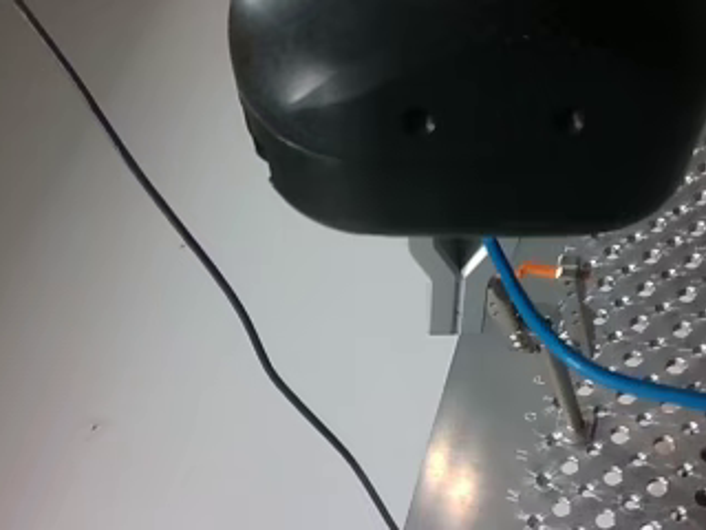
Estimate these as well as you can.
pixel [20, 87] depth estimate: 204 centimeters.
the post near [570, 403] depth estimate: 29 centimeters.
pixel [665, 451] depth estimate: 30 centimeters.
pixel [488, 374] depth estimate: 35 centimeters.
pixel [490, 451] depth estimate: 33 centimeters.
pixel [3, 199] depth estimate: 180 centimeters.
